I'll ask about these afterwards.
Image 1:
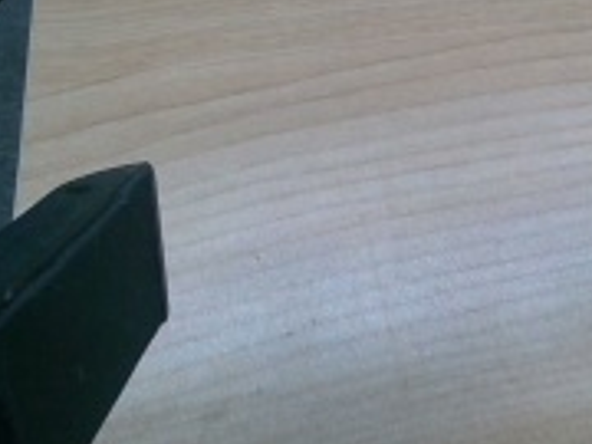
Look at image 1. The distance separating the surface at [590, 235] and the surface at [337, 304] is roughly 6 centimeters.
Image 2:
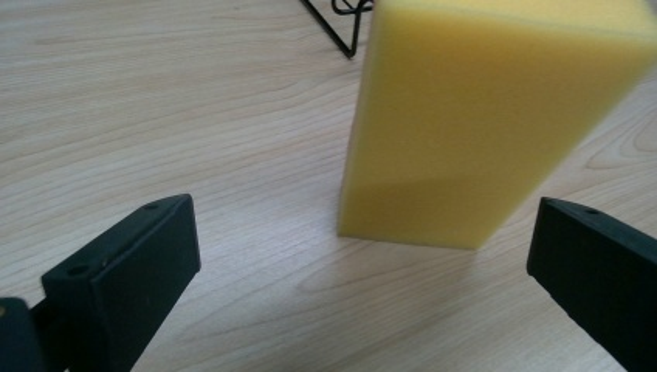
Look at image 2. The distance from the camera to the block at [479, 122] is 10 centimeters.
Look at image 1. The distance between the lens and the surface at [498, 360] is 15 centimeters.
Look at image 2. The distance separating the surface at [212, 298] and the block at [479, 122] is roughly 12 centimeters.
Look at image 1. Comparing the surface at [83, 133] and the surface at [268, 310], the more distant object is the surface at [83, 133].
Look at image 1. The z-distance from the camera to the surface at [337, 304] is 15 centimeters.
